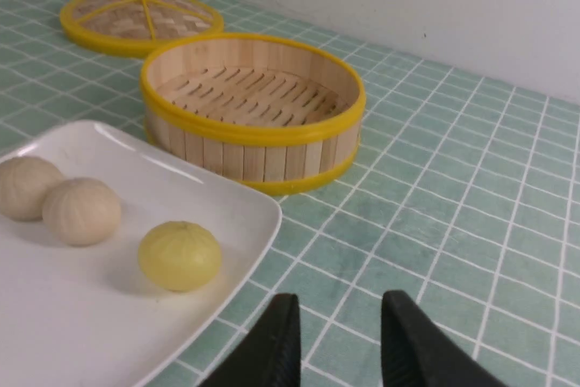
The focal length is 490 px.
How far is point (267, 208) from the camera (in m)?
0.395
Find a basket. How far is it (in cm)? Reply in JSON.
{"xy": [253, 97], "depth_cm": 54.5}
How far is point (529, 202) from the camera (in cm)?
49.6
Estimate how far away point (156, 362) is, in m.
0.285
